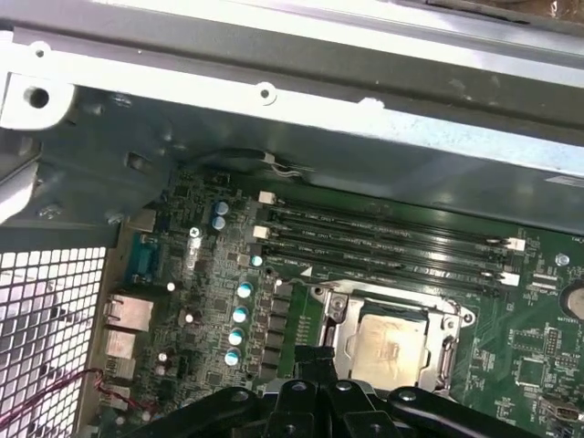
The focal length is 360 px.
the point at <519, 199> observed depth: 16.1 cm
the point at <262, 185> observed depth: 22.6 cm
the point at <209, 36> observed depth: 7.6 cm
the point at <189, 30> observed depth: 7.7 cm
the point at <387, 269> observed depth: 22.3 cm
